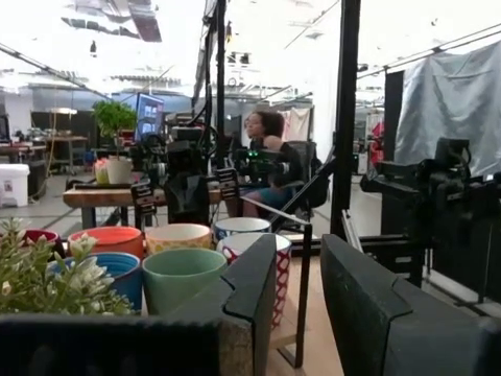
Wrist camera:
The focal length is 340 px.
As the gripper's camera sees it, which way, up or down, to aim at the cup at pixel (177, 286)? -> Down.
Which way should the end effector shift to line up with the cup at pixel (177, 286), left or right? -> Left.
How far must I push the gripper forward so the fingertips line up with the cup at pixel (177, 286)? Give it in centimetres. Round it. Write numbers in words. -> Sixteen centimetres.
